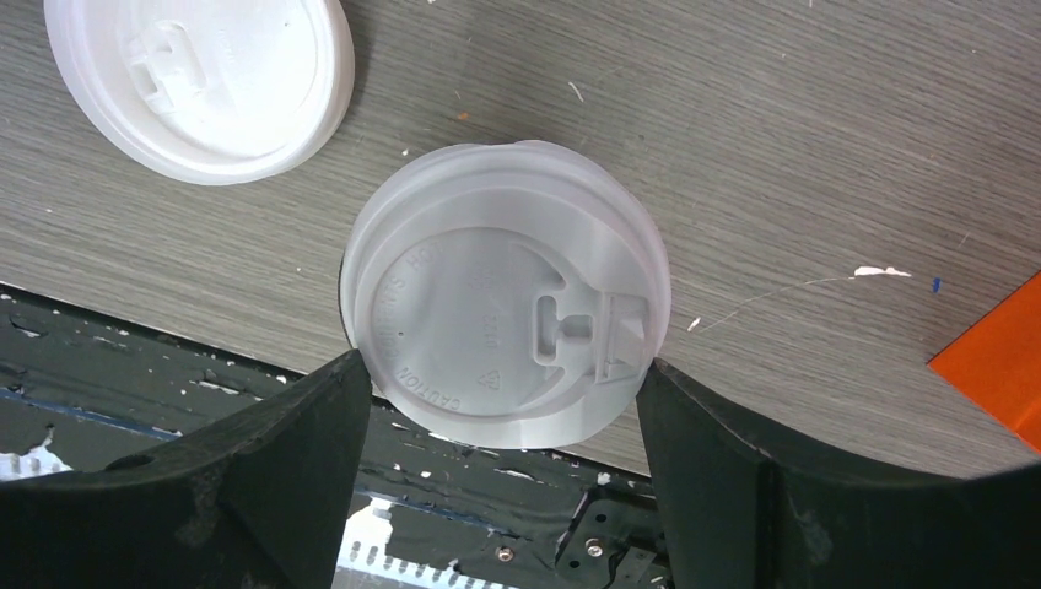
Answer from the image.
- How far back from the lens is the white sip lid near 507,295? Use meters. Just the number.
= 0.131
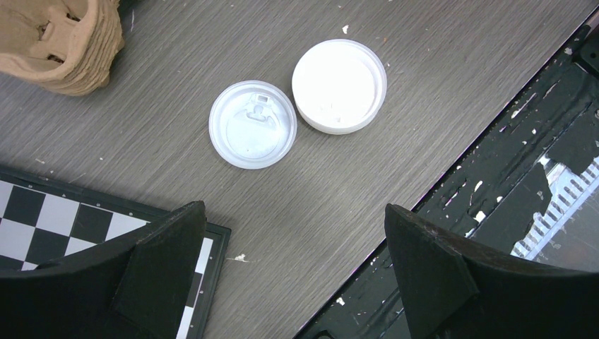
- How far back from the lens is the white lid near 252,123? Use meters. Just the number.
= 0.328
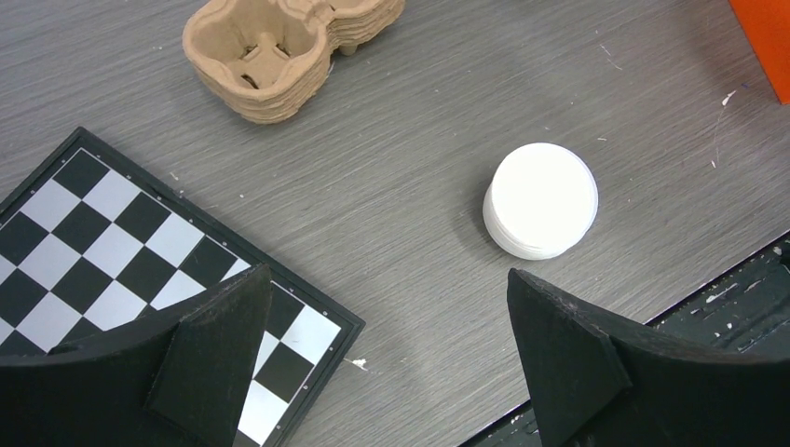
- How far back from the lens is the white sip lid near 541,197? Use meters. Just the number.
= 0.340
